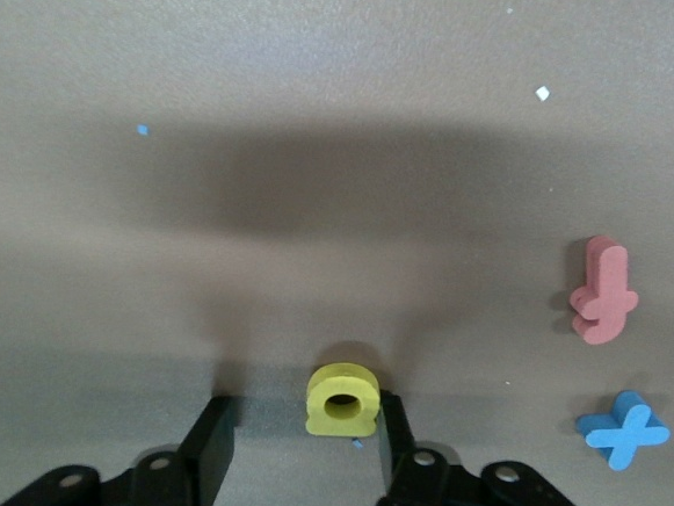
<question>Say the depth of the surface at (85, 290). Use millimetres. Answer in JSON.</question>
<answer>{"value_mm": 133}</answer>
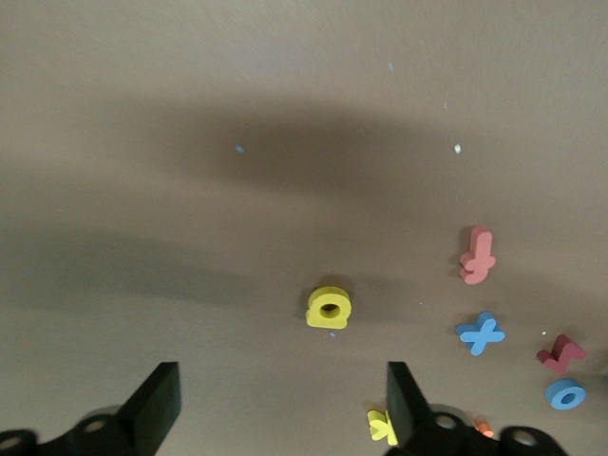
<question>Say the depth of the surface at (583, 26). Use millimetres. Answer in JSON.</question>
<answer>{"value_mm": 161}</answer>
